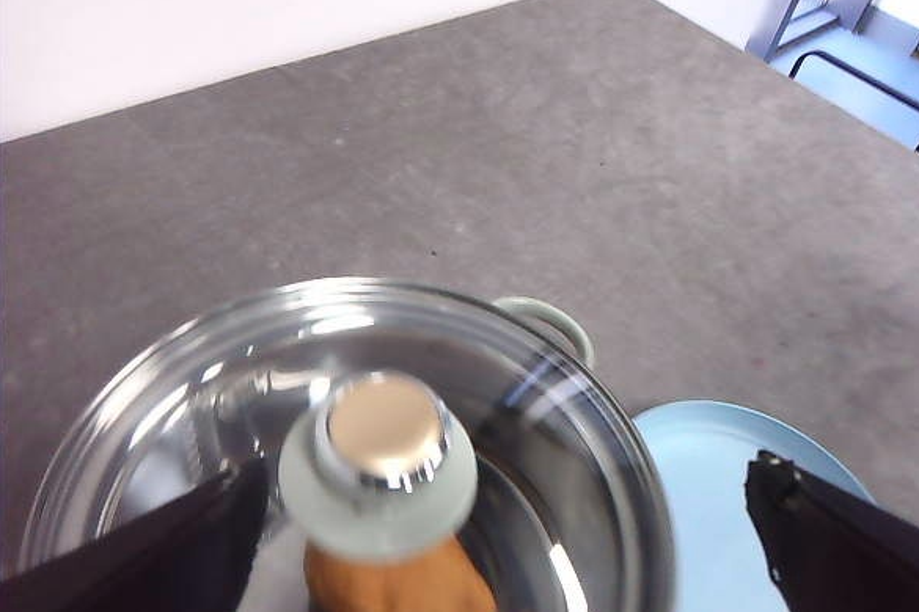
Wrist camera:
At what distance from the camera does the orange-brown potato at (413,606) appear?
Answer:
29.5 centimetres.
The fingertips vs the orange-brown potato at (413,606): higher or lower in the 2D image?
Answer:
Higher.
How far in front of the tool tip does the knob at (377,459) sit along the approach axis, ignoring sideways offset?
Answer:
9.4 centimetres.
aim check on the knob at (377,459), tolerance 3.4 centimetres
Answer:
No.
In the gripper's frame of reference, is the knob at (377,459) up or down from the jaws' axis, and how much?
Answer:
Down: 5.2 centimetres.
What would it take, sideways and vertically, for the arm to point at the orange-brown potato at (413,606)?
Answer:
Left: 4.0 centimetres, then down: 13.7 centimetres.
